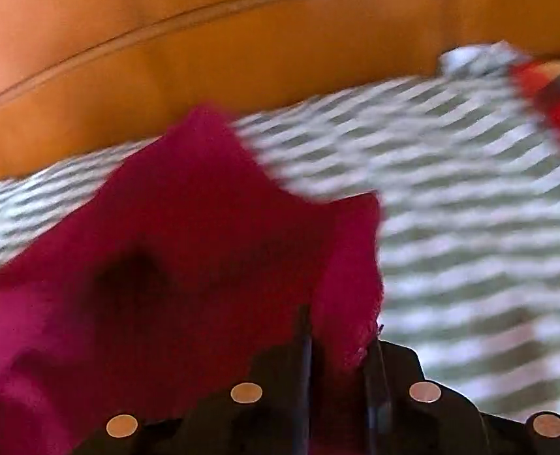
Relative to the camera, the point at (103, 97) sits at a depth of 59 cm.
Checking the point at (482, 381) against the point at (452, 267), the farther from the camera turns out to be the point at (452, 267).
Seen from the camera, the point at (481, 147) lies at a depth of 37 cm.
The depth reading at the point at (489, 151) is 37 cm.
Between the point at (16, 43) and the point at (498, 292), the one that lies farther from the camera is the point at (16, 43).
